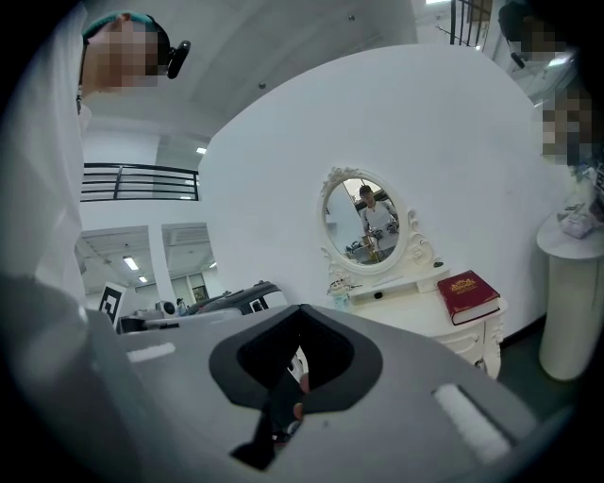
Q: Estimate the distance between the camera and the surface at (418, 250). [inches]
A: 25 inches, roughly.
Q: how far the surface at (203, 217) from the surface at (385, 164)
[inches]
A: ~112 inches
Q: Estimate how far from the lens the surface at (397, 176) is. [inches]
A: 26 inches.
